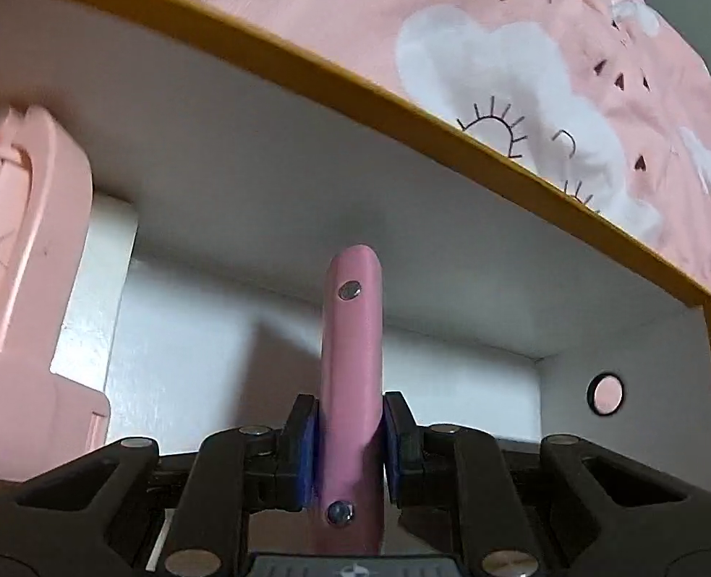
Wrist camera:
the spot at (x=319, y=432) depth (from camera):
128 millimeters.
range to the spot at (x=166, y=385):
183 millimeters.
nearer to lens (the spot at (x=248, y=300) / the spot at (x=538, y=119)):
The spot at (x=248, y=300).
the spot at (x=254, y=362) z-depth:
206 millimeters.
the spot at (x=635, y=243) z distance from camera:
174 millimeters.
camera-to-spot at (x=40, y=0) distance:
90 millimeters.
